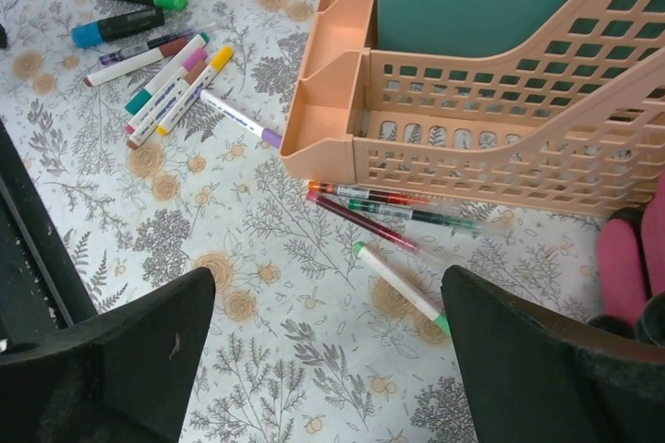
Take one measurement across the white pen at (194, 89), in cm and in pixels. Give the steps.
Physical size ≈ 12.3 cm
Opposite edges: (159, 133), (230, 47)
Apparent size = sqrt((230 - 159)^2 + (133 - 47)^2) = 112 px
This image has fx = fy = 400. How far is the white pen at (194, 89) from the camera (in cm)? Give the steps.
Distance = focal length * physical size / apparent size = 400 * 12.3 / 112 = 43.9 cm
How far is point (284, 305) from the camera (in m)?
0.357
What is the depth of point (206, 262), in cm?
37.7
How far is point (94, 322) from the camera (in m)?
0.093
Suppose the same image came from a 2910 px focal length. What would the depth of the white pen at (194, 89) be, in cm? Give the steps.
Distance = focal length * physical size / apparent size = 2910 * 12.3 / 112 = 319.6 cm
